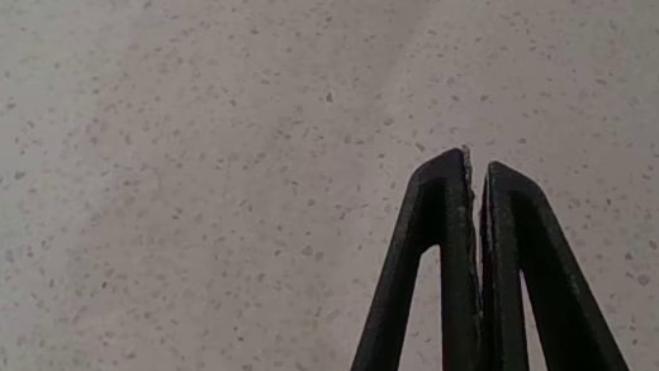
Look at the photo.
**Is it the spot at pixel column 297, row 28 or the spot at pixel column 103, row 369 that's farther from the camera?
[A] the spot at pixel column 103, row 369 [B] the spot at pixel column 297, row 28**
B

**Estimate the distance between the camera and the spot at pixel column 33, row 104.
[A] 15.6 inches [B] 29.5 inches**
A

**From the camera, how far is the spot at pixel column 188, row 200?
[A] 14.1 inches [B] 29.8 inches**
A

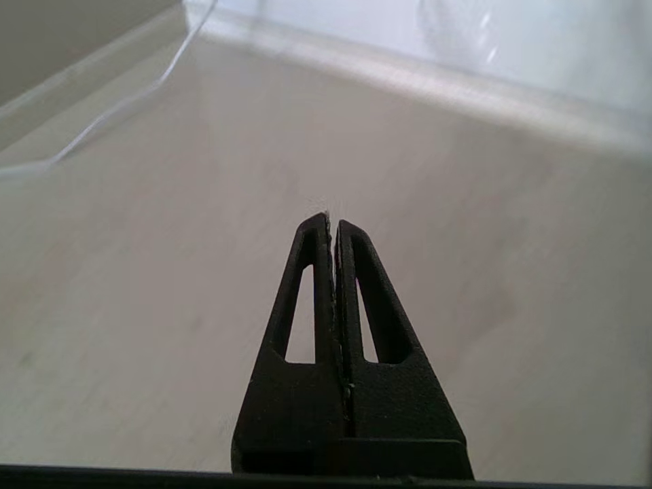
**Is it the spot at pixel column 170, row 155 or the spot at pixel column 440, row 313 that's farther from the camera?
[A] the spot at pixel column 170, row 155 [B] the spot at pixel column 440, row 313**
A

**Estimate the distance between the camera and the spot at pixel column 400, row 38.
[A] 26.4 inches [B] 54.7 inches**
A

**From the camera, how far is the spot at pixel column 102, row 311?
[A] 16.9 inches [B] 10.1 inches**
A

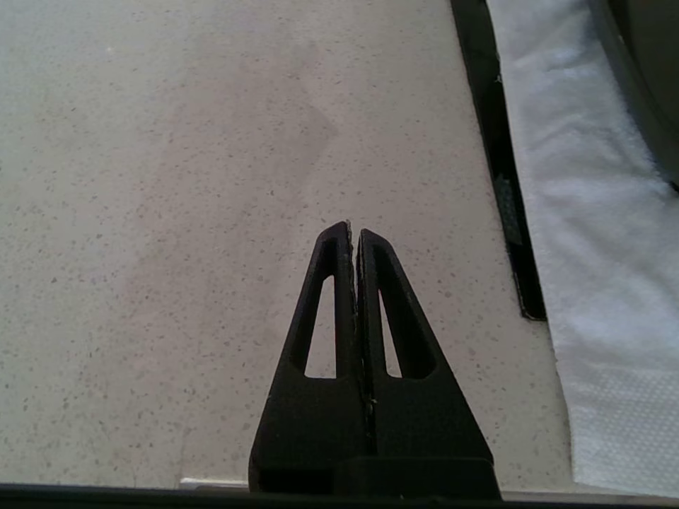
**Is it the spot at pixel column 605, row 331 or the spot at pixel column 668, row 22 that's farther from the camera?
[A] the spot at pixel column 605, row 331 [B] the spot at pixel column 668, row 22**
B

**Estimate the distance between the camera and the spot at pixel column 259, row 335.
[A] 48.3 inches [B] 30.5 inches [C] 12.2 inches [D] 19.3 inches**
C

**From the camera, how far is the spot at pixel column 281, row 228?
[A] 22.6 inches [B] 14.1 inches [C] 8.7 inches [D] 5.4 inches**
B

